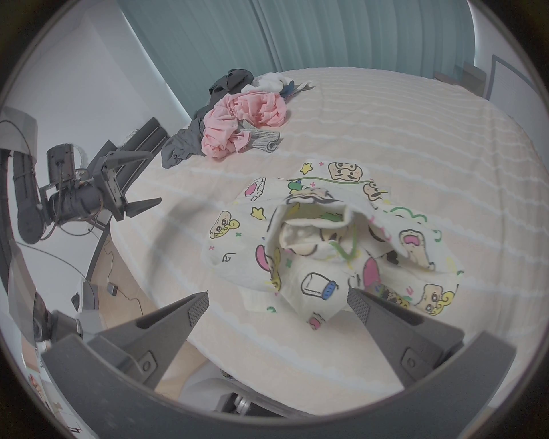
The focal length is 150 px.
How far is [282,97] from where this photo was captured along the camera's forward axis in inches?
17.88

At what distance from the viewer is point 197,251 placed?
246 millimetres

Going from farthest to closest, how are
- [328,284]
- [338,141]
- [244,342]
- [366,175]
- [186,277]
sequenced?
[338,141], [186,277], [366,175], [244,342], [328,284]

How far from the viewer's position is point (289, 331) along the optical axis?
0.151 metres

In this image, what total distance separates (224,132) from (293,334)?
1.356ft

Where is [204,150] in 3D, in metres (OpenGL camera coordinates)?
(-0.175, 0.175, -0.332)

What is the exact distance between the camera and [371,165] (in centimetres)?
22.9

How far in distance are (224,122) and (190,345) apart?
0.465m

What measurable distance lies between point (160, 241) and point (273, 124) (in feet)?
1.388

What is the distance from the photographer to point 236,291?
19.3cm

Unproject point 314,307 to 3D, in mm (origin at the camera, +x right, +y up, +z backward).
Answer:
(38, -82, -123)

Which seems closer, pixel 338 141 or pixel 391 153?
pixel 391 153

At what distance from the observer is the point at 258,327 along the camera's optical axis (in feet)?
0.534

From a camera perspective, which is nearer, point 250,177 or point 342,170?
point 342,170

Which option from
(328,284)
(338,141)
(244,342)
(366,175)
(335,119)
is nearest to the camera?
(328,284)

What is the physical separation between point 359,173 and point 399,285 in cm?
16.3

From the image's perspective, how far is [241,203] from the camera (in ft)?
0.736

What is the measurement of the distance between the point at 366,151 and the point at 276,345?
13.78 inches

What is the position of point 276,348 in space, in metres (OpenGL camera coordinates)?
(0.002, -0.156, -0.145)

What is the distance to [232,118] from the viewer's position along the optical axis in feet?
1.073

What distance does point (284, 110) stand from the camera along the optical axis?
362 mm

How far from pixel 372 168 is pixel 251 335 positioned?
32.1 cm
